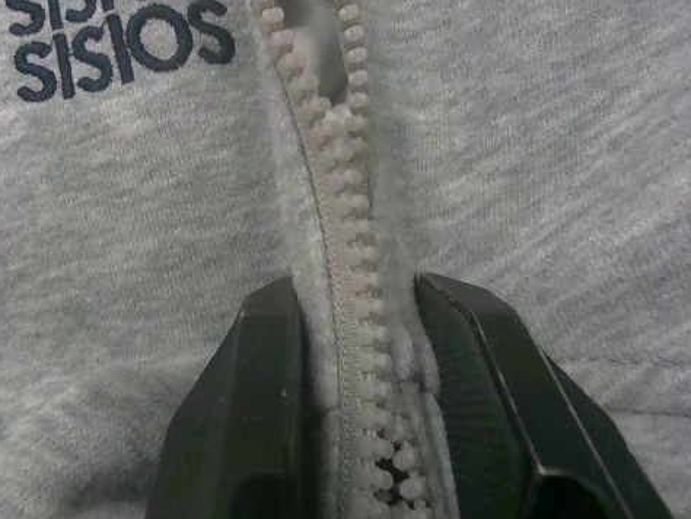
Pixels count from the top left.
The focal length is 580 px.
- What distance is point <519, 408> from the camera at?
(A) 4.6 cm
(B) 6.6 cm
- (B)
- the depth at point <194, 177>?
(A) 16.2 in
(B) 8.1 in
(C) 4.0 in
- (C)
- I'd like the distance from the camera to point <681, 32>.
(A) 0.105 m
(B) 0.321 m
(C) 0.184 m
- (A)
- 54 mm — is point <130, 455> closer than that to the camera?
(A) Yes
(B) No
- (B)
